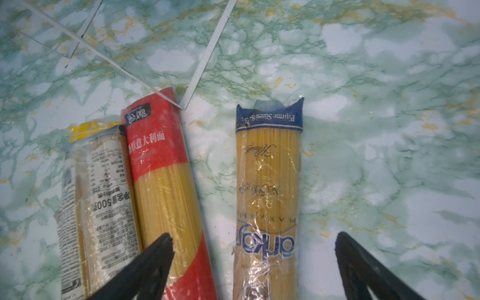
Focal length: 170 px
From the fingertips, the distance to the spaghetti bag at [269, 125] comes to 103 mm.
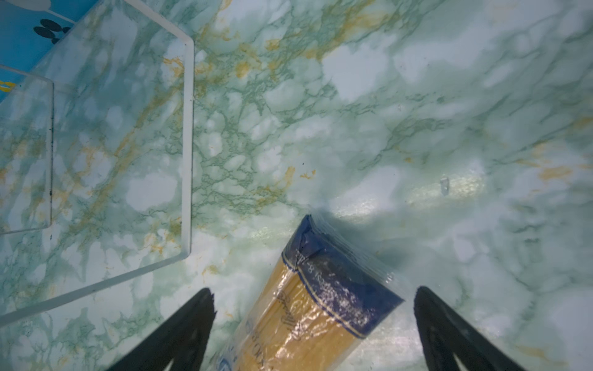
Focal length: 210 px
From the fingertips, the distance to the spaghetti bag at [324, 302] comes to 39 mm.
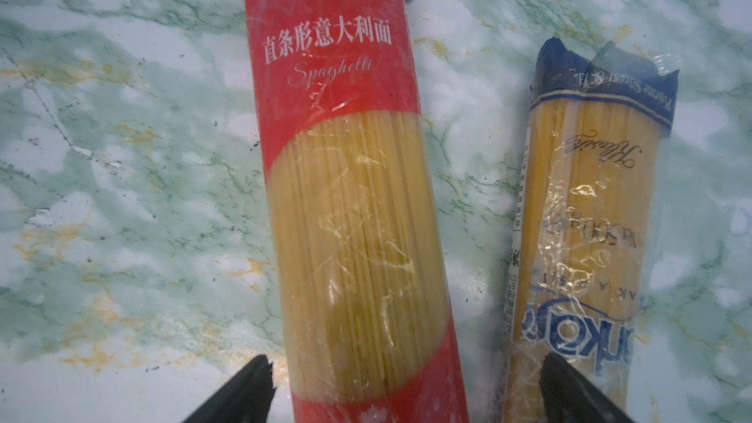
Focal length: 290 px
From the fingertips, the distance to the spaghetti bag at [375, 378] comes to 29 mm.
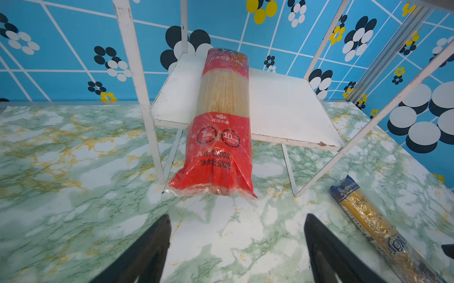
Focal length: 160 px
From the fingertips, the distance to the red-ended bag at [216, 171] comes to 53 mm.
